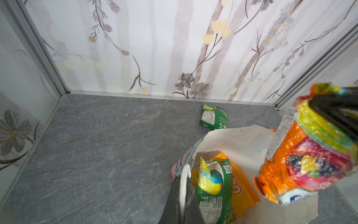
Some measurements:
Q: how far away is the point at column 132, row 53 from the camera in this shot
A: The point at column 132, row 53 is at a depth of 46.7 cm.
Q: So how far away from us is the point at column 48, row 139 in this picture?
A: From where the picture was taken, the point at column 48, row 139 is about 37.6 cm away.
Q: Depth-wise, the green packet at column 213, row 116 or the yellow packet at column 244, row 186: which comes first?
A: Measured from the camera, the closer of the green packet at column 213, row 116 and the yellow packet at column 244, row 186 is the yellow packet.
Q: Calculate the distance from the yellow packet at column 244, row 186 to the green packet at column 213, row 116.
A: The vector from the yellow packet at column 244, row 186 to the green packet at column 213, row 116 has a length of 28.6 cm.
Q: Could you estimate how far the point at column 75, row 90 is from the camera?
A: Looking through the camera, the point at column 75, row 90 is about 52.4 cm away.
